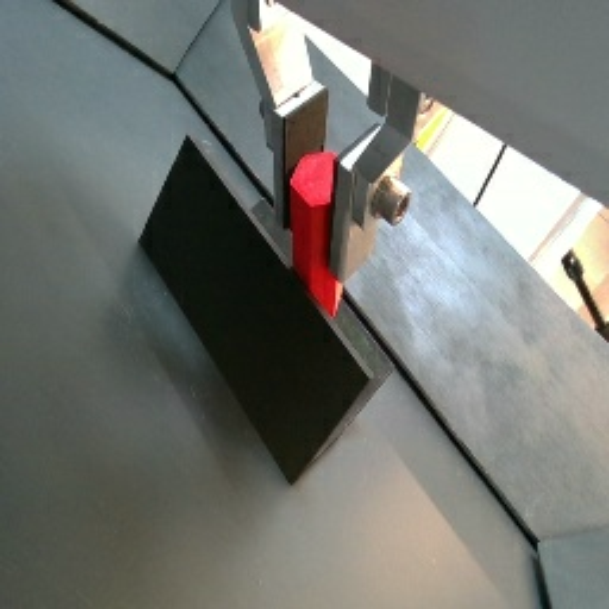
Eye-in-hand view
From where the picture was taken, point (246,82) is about 48.3 centimeters away.
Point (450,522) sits 23.6 centimeters from the camera.
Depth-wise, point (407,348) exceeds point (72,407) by 26.0 centimeters.
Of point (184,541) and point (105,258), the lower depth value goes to point (184,541).
